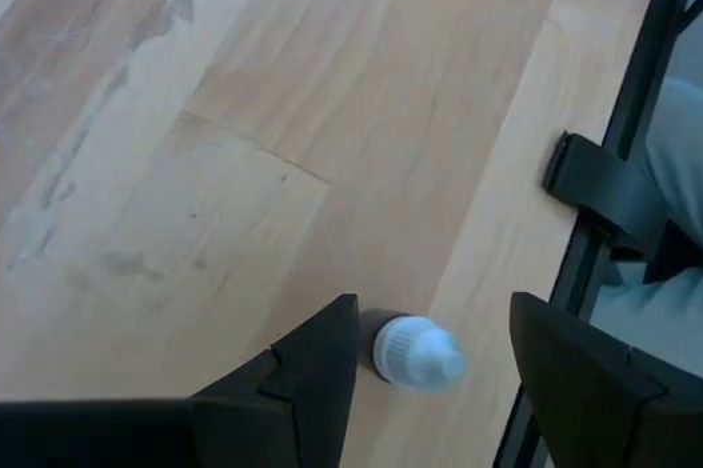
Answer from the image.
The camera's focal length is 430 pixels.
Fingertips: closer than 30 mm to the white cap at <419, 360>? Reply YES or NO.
YES.
